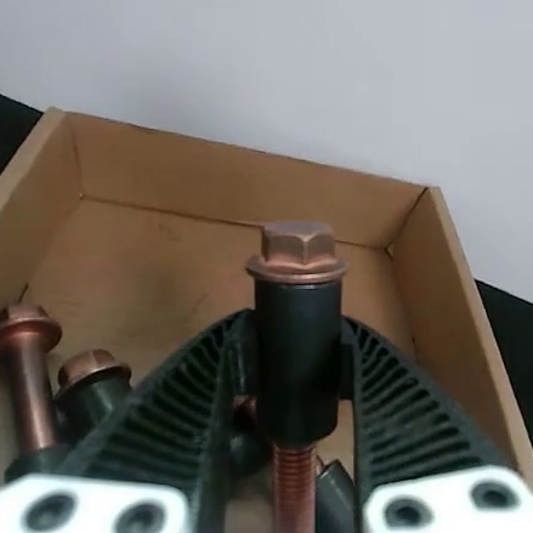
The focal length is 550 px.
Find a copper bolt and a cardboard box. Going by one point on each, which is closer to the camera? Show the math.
Copper bolt: at (21, 333), depth ≈ 15.7 cm
Cardboard box: at (118, 226), depth ≈ 21.6 cm
Comparison: 15.7 < 21.6
Answer: copper bolt
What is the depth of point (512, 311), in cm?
24.9
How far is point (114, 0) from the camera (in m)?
0.210
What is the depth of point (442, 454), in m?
0.086
